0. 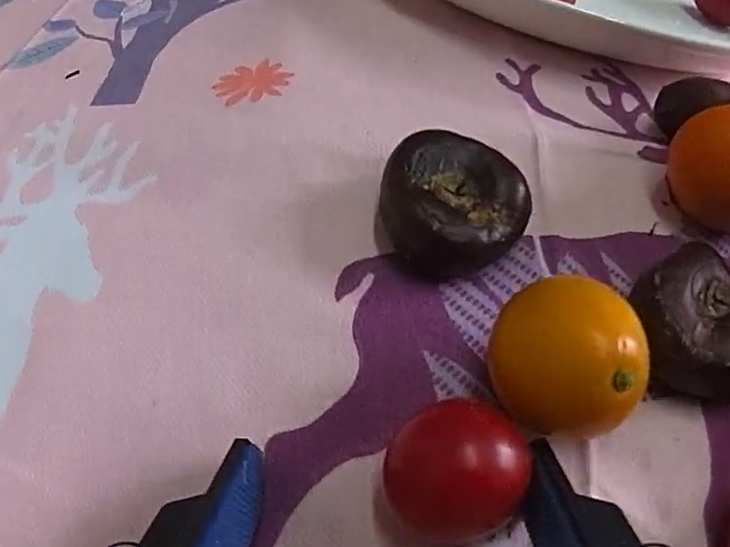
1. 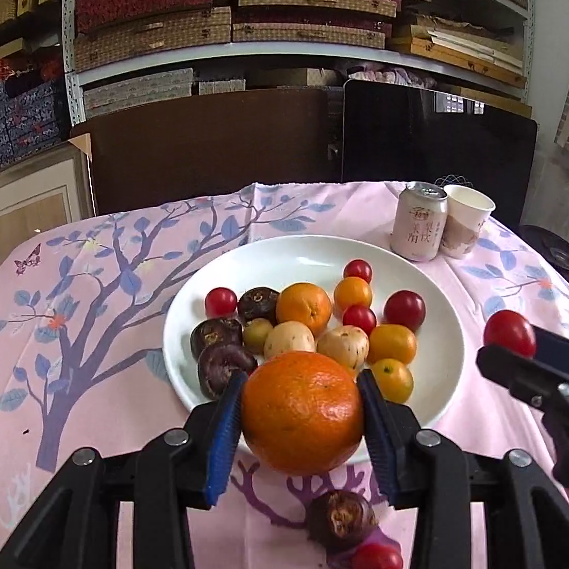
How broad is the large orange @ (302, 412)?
1.6 inches
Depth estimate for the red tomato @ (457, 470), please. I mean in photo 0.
4.0 inches
